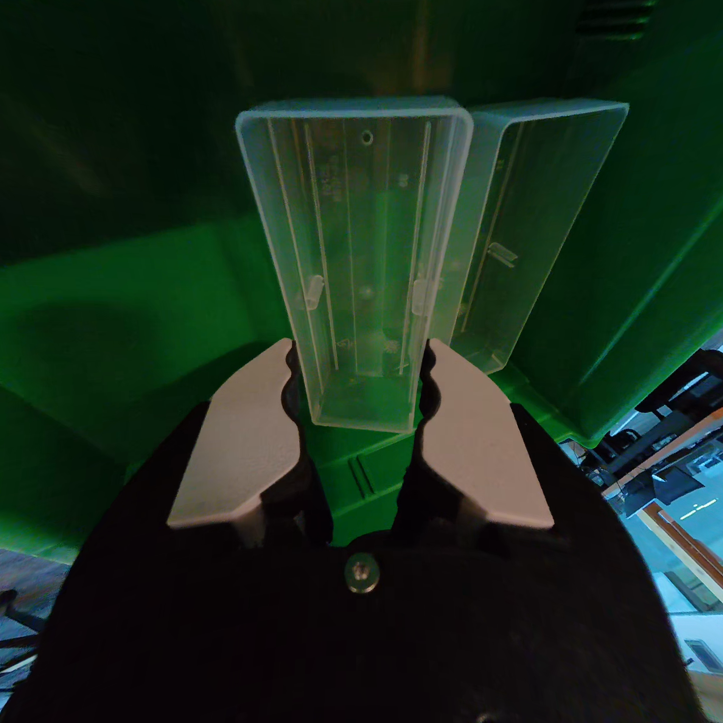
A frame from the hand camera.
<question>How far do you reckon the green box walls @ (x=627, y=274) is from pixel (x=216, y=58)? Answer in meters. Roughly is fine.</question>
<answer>0.18 m.</answer>
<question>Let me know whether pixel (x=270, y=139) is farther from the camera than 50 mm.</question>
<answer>Yep.</answer>
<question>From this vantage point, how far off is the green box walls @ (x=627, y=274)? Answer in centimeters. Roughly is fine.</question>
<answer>14 cm.</answer>
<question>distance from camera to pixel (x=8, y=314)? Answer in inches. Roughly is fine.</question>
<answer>4 in.</answer>
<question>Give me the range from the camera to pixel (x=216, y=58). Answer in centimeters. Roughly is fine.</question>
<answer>9 cm.</answer>
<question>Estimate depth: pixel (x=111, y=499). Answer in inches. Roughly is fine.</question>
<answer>7 in.</answer>
